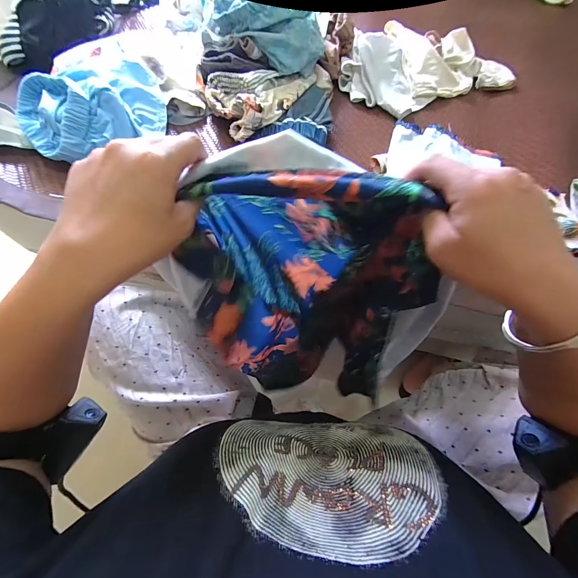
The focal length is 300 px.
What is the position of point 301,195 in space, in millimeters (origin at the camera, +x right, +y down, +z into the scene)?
(9, -67, 215)

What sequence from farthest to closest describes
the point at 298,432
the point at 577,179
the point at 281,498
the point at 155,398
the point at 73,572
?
the point at 577,179 > the point at 155,398 > the point at 298,432 > the point at 281,498 > the point at 73,572

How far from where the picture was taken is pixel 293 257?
37.5cm

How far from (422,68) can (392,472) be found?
79.1 centimetres

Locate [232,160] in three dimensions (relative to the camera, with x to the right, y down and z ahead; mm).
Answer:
(-42, -97, 225)

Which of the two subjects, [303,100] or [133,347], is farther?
[303,100]

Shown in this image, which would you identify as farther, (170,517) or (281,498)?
(281,498)

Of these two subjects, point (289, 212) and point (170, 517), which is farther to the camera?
point (289, 212)

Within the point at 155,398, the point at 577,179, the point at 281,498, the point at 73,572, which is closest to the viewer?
the point at 73,572

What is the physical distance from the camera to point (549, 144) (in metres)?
0.605

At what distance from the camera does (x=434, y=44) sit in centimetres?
65.3

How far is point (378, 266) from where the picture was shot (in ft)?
0.972

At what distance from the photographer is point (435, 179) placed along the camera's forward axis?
199mm

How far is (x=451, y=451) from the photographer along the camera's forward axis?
0.399 metres

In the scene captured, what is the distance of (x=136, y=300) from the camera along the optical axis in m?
0.455

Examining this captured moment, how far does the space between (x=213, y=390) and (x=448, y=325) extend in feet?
1.622

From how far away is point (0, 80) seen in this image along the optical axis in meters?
0.602

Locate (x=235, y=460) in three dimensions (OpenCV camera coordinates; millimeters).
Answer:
(-39, 125, 217)

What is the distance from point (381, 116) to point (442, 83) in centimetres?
17.7

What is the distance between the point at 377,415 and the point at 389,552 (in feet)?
1.263

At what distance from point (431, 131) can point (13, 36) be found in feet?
2.763

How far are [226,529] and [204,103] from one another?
25.77 inches

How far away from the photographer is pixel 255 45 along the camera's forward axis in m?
0.553
